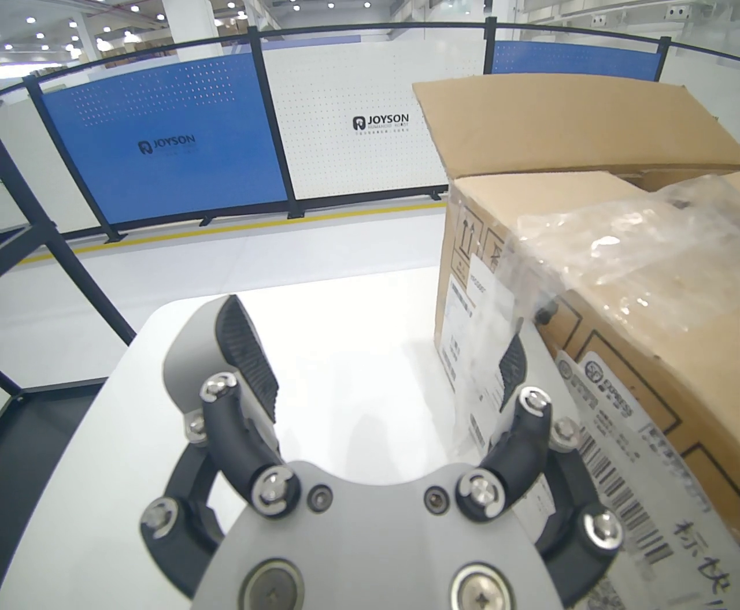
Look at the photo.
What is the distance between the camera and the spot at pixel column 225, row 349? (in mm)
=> Approx. 83 mm
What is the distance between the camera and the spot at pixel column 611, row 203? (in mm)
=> Approx. 132 mm
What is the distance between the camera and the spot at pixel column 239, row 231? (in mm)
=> Approx. 2102 mm
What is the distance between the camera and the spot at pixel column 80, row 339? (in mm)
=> Approx. 1259 mm
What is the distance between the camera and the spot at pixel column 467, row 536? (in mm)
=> Approx. 51 mm
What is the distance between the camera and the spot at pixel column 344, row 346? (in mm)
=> Approx. 288 mm
